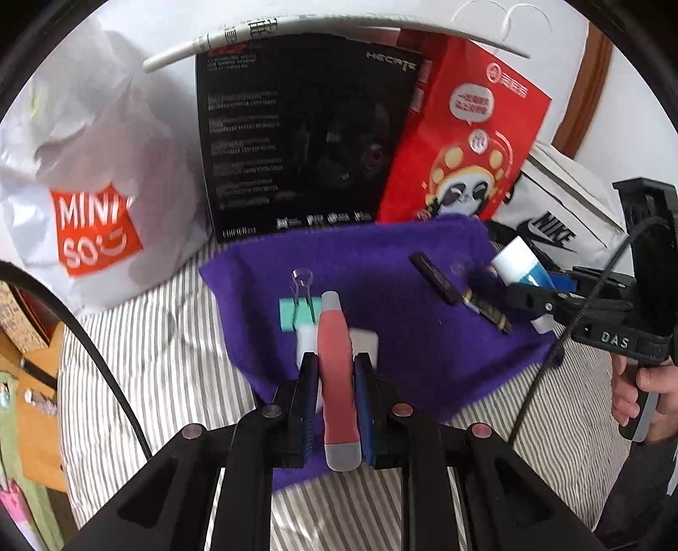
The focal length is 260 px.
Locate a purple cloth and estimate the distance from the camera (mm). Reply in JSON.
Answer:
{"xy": [403, 322], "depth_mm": 258}

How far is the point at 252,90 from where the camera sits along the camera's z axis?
16.1 cm

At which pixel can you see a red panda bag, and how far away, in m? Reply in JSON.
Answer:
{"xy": [462, 140], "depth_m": 0.245}

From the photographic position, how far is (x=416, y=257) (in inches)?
11.96

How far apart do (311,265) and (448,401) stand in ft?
0.64

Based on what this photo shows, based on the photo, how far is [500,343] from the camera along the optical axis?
259mm

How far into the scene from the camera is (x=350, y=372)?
0.371 ft

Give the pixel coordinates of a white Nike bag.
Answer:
[559,212]

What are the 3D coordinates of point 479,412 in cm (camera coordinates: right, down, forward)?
(14.6, 11.9, 21.3)

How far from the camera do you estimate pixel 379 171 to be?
0.28 m

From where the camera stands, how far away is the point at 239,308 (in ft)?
0.68

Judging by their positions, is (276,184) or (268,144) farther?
(276,184)

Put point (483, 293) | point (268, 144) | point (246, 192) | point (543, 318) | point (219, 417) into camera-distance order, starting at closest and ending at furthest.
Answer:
point (543, 318)
point (219, 417)
point (268, 144)
point (246, 192)
point (483, 293)

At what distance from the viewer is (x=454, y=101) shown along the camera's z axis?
0.654ft

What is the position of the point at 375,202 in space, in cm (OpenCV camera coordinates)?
(5.2, -11.8, 31.7)

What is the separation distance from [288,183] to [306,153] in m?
0.04

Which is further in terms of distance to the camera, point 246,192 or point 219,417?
point 246,192

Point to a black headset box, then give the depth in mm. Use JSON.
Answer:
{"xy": [305, 140], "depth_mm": 220}

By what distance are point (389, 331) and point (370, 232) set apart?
4.47 inches

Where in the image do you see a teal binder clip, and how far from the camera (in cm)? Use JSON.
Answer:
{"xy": [301, 312], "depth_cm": 23.2}

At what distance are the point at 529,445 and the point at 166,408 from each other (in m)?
0.37

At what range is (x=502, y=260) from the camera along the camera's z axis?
0.556 ft

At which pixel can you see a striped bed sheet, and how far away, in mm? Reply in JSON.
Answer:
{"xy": [161, 382], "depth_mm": 189}
